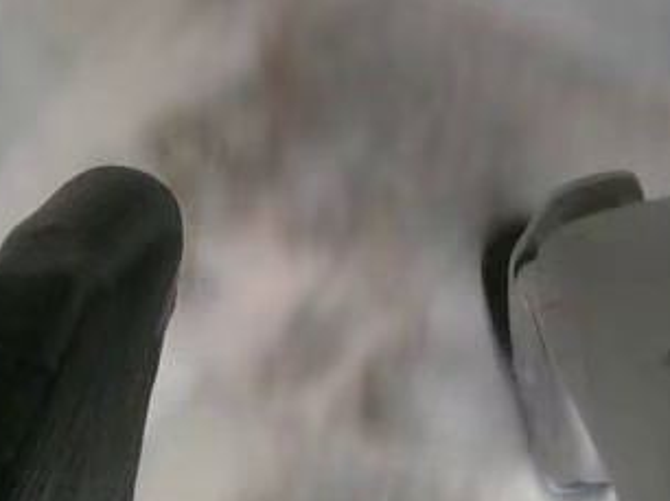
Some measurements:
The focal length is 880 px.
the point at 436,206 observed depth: 61.1 centimeters.
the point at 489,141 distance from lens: 59.8 centimeters.
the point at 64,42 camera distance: 61.6 centimeters.
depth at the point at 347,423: 64.6 centimeters.
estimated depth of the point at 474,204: 60.8 centimeters.
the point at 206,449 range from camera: 66.0 centimeters.
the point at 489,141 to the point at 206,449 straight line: 30.5 centimeters.
